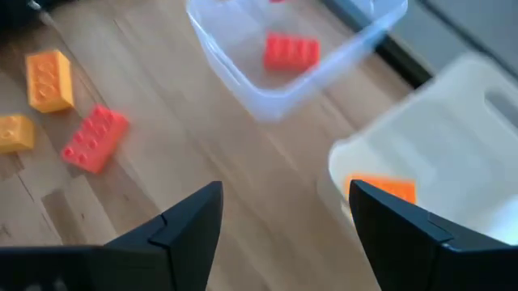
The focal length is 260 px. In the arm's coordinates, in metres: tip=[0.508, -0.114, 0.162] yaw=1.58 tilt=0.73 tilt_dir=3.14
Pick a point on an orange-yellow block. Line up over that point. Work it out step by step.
Orange-yellow block: pixel (49, 78)
Spot straight below the gripper: (272, 224)
Error right in the picture: about -0.248 m
Error up in the picture: about 0.151 m
Picture right, in the arm's axes = (cos(yaw), sin(yaw)) = (cos(1.58), sin(1.58)) = (-0.009, 1.000)
Picture up, in the arm's axes = (-sin(yaw), cos(yaw)) = (-1.000, -0.009)
Move = error right * picture right + error up * picture up = -0.248 * (-0.009, 1.000) + 0.151 * (-1.000, -0.009) = (-0.149, -0.249) m
Target = tip + move = (0.508, -0.114) + (-0.149, -0.249) = (0.359, -0.363) m
Distance to move = sqrt((-0.149)^2 + (-0.249)^2) = 0.290 m
Already lined up (within 0.02 m)? 0.290 >= 0.02, so no
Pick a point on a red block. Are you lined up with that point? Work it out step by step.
Red block: pixel (87, 152)
Spot straight below the gripper: (272, 224)
Error right in the picture: about -0.189 m
Error up in the picture: about 0.066 m
Picture right, in the arm's axes = (cos(yaw), sin(yaw)) = (cos(1.58), sin(1.58)) = (-0.009, 1.000)
Picture up, in the arm's axes = (-sin(yaw), cos(yaw)) = (-1.000, -0.009)
Move = error right * picture right + error up * picture up = -0.189 * (-0.009, 1.000) + 0.066 * (-1.000, -0.009) = (-0.064, -0.190) m
Target = tip + move = (0.508, -0.114) + (-0.064, -0.190) = (0.444, -0.304) m
Distance to move = sqrt((-0.064)^2 + (-0.190)^2) = 0.200 m
Lined up (within 0.02 m)? 0.200 >= 0.02, so no
